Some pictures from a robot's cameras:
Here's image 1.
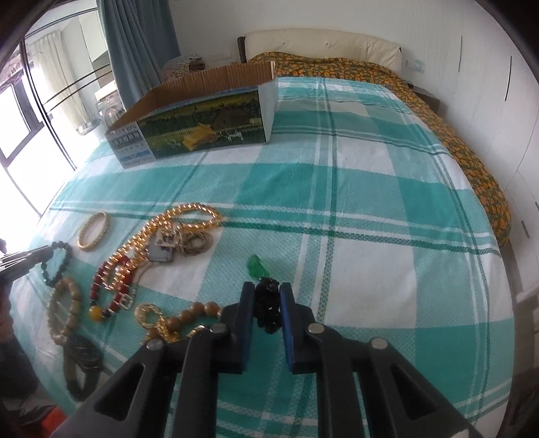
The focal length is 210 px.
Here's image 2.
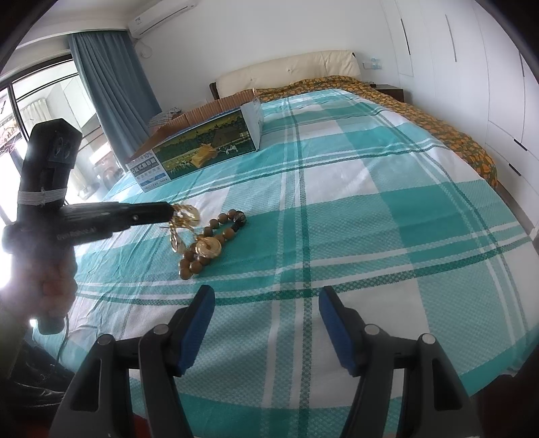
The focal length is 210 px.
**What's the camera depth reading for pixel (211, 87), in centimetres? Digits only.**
197

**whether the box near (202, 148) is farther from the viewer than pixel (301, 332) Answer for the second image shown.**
Yes.

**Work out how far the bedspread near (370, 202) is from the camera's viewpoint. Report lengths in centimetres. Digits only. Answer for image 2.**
17

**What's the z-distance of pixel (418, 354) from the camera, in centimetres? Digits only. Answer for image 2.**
6

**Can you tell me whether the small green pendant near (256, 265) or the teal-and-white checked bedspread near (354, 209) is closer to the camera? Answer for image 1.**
small green pendant

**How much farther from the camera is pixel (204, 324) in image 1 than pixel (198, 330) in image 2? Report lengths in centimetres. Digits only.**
5

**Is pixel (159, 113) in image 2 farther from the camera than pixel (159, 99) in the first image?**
Yes.

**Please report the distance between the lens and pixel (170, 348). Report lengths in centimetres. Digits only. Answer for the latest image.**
6

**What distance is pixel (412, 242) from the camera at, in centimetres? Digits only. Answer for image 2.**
13

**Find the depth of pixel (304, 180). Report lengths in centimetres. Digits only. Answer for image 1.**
22

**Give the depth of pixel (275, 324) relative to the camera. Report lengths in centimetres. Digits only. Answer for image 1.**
11

